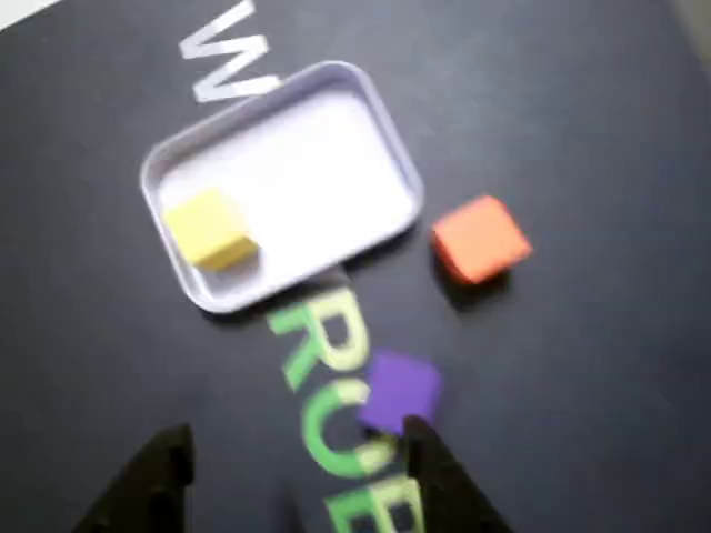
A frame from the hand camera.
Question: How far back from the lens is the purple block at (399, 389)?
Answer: 16.0 centimetres

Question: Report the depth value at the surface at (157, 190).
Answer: 18.8 centimetres

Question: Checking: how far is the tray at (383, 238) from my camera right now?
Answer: 17.8 centimetres

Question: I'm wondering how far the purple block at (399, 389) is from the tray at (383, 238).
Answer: 6.7 centimetres

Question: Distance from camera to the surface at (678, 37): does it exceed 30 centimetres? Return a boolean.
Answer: false

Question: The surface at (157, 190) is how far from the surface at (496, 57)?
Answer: 17.7 centimetres

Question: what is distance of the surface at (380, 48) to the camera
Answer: 18.9 centimetres

